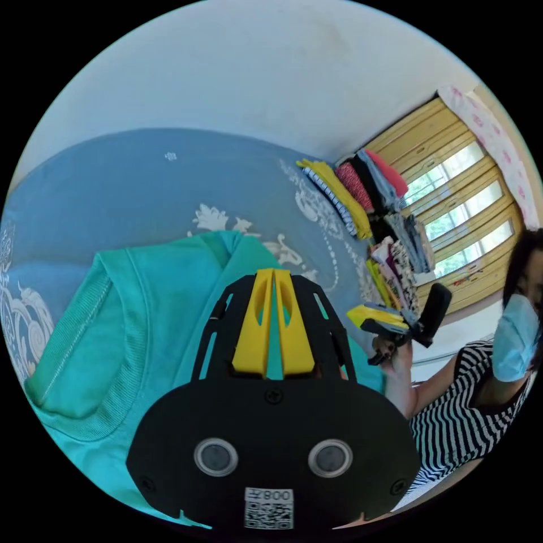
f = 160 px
What's the distance to point (190, 190) from the camera position? (in inches) A rough figure will do. Use a full sentence.
Answer:
Point (190, 190) has a depth from the camera of 8 inches.
What's the distance to point (208, 261) from the camera position? (in inches) A rough figure will do. Use a full sentence.
Answer:
Point (208, 261) has a depth from the camera of 7 inches.
What's the distance to point (302, 343) from the camera position? (in inches) A rough figure will do. Use a full sentence.
Answer:
Point (302, 343) has a depth from the camera of 3 inches.
